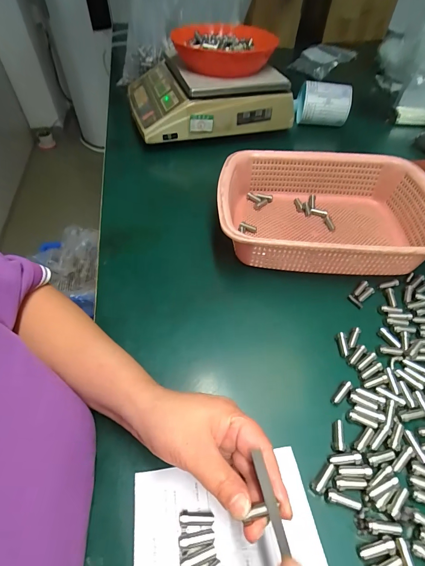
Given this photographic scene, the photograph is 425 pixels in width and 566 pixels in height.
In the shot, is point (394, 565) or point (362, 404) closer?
point (394, 565)

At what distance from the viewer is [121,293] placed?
0.381 m

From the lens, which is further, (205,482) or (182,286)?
(182,286)

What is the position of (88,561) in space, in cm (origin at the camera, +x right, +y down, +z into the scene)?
(-9.2, 20.6, 22.2)

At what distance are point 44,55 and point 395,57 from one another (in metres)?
2.297

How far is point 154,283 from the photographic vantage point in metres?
0.392

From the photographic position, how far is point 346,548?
23.5cm

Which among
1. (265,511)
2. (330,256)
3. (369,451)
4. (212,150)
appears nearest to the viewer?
(265,511)

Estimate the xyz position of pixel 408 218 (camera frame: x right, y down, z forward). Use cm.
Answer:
(28.5, -9.4, 43.4)

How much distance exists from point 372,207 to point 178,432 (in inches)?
18.04

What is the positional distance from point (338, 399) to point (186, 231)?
320 millimetres

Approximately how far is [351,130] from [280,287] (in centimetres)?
53.3

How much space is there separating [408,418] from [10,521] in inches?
13.01

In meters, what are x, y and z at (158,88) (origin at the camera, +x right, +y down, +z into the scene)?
(-0.122, -0.445, 0.682)

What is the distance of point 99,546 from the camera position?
0.745ft

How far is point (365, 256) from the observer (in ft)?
1.193

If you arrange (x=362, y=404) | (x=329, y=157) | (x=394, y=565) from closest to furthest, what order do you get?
(x=394, y=565), (x=362, y=404), (x=329, y=157)

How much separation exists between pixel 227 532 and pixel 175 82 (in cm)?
74.7

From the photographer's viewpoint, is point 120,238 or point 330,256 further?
point 120,238

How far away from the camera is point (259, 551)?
22.9 cm

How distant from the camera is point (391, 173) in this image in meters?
0.473

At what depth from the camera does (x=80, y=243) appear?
1.163 m

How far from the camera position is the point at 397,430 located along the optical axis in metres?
0.282
